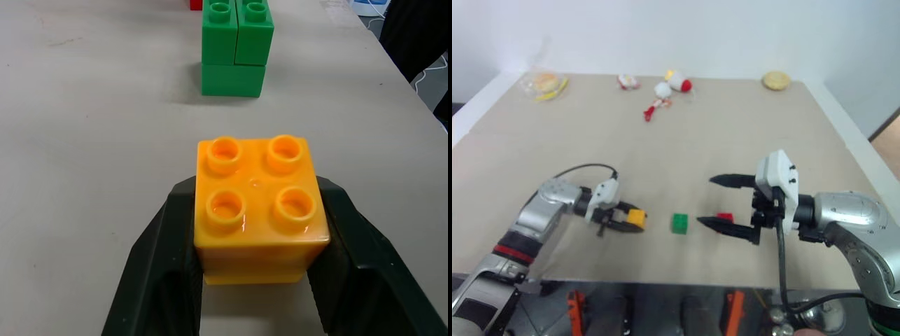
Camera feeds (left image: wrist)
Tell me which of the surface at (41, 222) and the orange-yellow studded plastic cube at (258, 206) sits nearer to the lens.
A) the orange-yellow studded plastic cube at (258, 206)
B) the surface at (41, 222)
A) the orange-yellow studded plastic cube at (258, 206)
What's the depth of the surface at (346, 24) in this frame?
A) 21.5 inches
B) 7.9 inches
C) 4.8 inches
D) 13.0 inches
B) 7.9 inches
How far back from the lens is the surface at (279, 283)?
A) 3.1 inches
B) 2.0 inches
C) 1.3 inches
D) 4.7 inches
A) 3.1 inches
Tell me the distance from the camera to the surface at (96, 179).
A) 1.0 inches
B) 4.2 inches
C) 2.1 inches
B) 4.2 inches
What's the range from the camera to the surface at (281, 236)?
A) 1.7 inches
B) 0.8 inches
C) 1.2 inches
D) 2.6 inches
D) 2.6 inches
